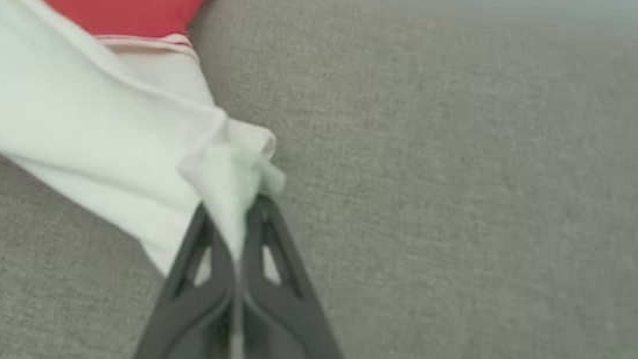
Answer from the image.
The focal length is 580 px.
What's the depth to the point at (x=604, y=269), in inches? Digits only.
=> 8.6
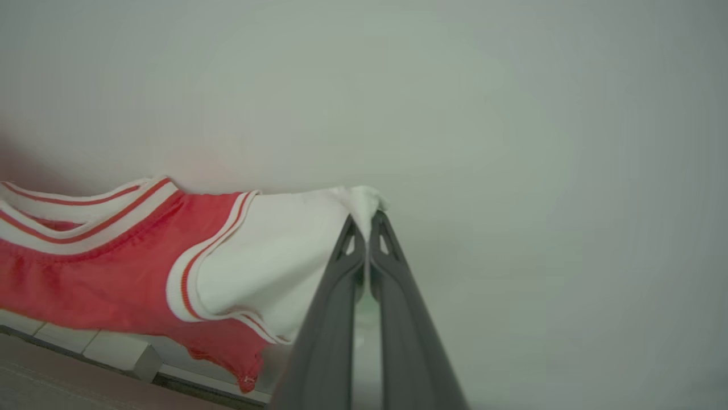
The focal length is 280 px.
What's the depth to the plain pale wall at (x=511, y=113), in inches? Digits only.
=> 5.8
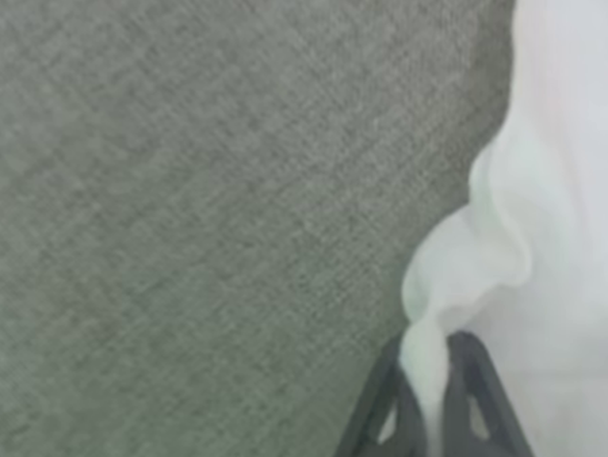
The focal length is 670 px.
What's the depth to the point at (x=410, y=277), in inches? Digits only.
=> 4.1
